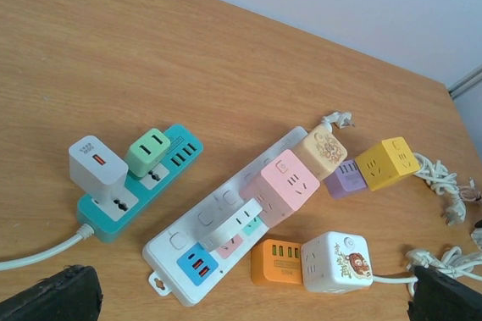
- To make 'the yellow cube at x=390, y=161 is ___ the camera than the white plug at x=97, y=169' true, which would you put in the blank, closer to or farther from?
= farther from
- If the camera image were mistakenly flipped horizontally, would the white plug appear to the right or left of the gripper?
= right
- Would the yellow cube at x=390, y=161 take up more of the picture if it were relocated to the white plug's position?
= yes
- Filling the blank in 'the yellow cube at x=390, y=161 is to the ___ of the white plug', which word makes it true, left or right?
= right
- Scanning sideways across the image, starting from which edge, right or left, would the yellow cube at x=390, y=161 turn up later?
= left
